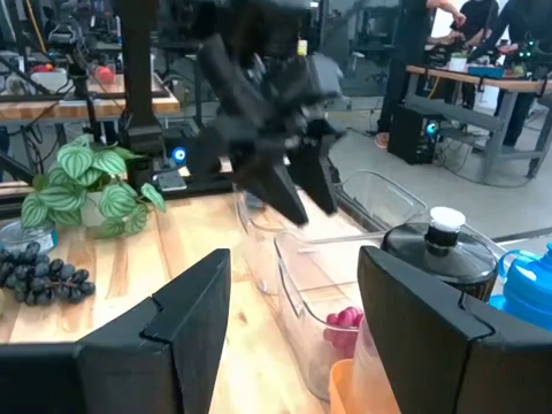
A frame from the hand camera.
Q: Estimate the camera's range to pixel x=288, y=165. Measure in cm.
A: 40.7 centimetres
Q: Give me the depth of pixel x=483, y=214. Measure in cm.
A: 258.2 centimetres
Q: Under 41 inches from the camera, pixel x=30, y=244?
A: yes
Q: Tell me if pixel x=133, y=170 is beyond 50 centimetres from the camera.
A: yes
